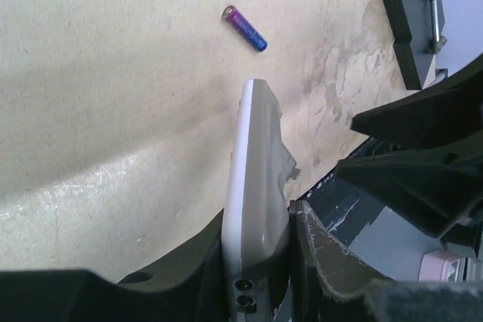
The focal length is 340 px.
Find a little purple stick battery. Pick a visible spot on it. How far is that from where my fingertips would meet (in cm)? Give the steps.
Where the fingertips would meet: pixel (268, 206), depth ≈ 14.8 cm
Little purple stick battery: pixel (231, 15), depth ≈ 24.0 cm
Forward = object depth − fingertip depth = 24.0 − 14.8 = 9.2 cm
Right of the fingertips ≈ -3.1 cm
Down from the fingertips ≈ -11.9 cm
Straight-line distance = √(forward² + right² + down²) = √(9.2² + (-3.1)² + (-11.9)²) = 15.4 cm
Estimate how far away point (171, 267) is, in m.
0.080
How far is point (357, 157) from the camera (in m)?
0.444
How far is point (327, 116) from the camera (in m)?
0.377
